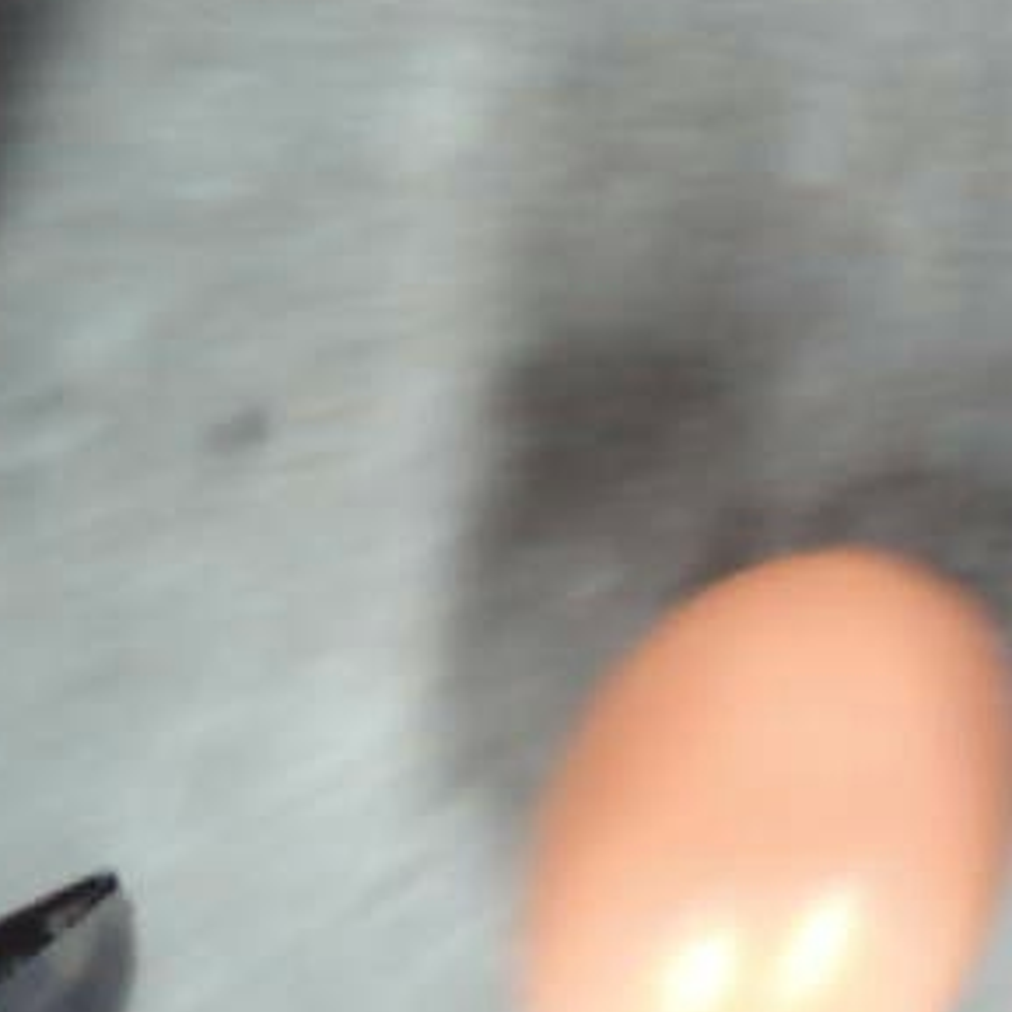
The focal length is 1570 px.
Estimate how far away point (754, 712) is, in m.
0.138
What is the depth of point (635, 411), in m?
0.171
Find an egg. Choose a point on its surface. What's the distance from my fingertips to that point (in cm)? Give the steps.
Where the fingertips would meet: at (719, 993), depth: about 12.3 cm
Egg: at (772, 849), depth: about 13.6 cm
Ahead = object depth - fingertip depth = 13.6 - 12.3 = 1.3 cm
Right of the fingertips: about 0.5 cm
Down from the fingertips: about -0.9 cm
Distance = sqrt(ahead^2 + right^2 + down^2) = sqrt(1.3^2 + 0.5^2 + (-0.9)^2) = 1.7 cm
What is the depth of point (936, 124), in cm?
16.4
